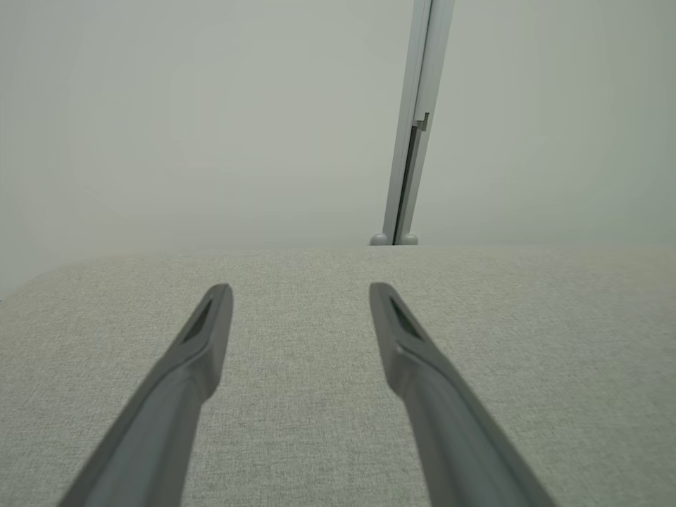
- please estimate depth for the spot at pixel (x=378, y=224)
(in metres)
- approx. 0.830 m
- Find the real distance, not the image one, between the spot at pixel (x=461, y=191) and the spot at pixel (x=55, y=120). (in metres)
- approx. 0.859 m
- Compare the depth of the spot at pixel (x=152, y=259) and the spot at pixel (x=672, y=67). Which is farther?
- the spot at pixel (x=672, y=67)
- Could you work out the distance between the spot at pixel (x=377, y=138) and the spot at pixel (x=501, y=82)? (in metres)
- approx. 0.264 m
